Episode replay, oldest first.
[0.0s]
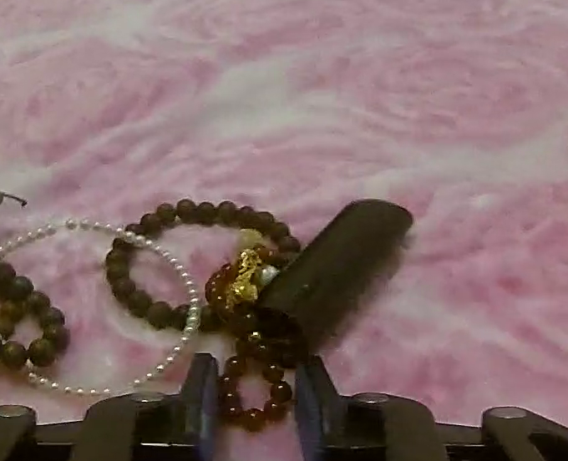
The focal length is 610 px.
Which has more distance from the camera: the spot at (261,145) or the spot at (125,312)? the spot at (261,145)
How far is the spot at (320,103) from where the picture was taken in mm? 300 mm
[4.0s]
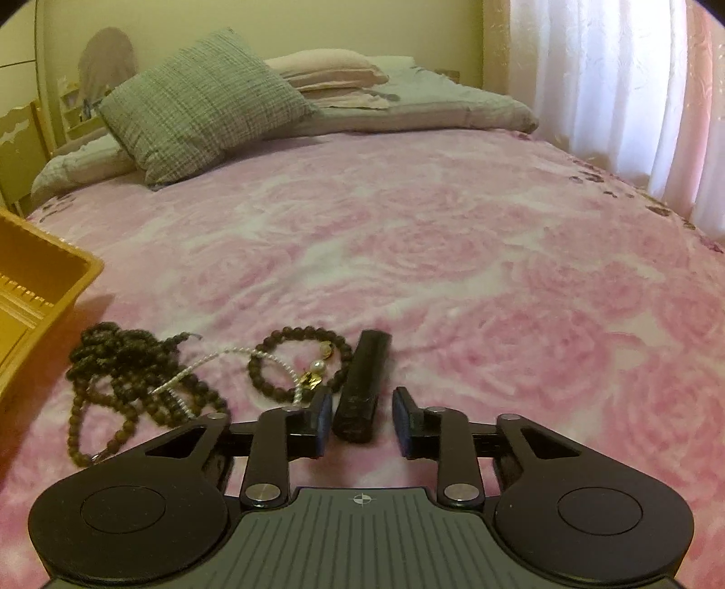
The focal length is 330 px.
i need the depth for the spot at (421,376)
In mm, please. 188 mm
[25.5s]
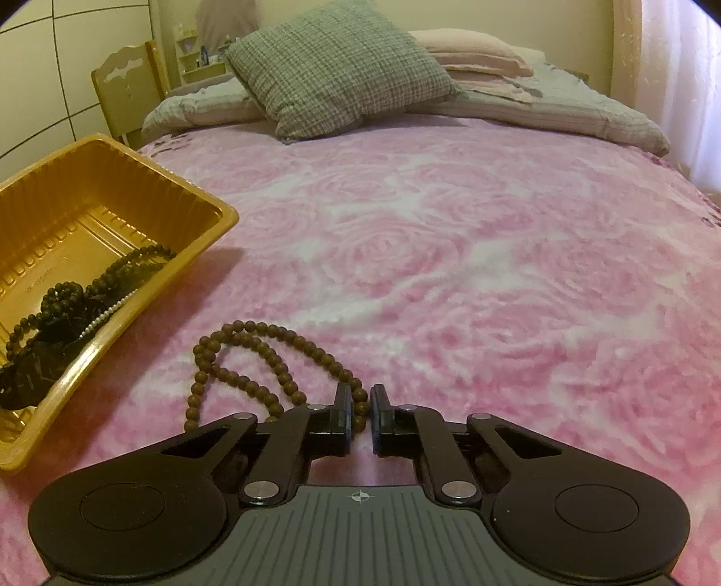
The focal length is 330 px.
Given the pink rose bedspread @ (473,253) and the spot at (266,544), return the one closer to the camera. the spot at (266,544)
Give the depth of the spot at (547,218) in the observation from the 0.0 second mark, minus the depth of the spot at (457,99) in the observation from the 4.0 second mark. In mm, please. -554 mm
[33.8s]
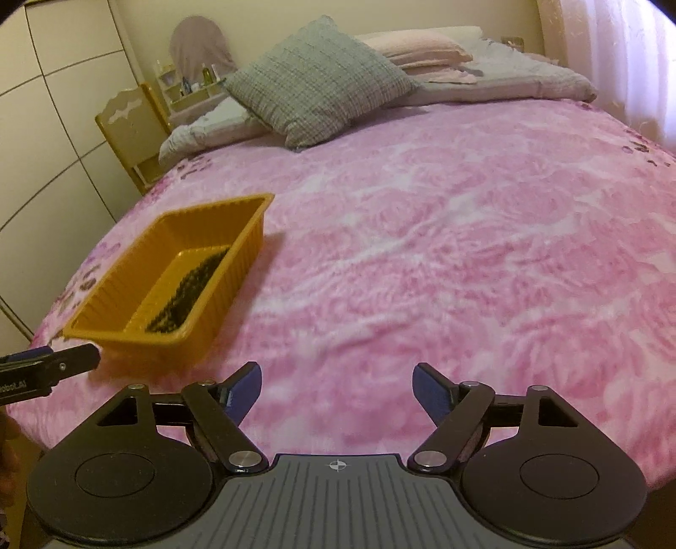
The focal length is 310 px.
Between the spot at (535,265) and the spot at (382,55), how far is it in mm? 750 mm
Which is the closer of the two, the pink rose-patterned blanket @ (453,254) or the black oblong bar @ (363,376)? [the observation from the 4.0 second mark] the black oblong bar
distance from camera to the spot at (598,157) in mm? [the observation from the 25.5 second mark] 527 mm
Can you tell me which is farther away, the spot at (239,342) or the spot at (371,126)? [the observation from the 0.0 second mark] the spot at (371,126)
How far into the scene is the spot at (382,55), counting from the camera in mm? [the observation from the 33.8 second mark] 685 mm
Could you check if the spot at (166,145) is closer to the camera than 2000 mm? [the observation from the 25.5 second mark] yes
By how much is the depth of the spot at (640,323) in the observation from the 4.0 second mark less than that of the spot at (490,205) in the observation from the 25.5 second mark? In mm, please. 147 mm
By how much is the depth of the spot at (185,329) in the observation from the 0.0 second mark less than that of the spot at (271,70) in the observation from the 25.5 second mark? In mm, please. 366 mm
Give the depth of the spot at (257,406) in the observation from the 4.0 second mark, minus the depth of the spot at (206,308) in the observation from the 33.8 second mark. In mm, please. -99 mm
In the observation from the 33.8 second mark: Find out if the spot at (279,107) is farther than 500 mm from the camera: yes
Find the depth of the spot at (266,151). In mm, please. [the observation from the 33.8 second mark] 780 mm
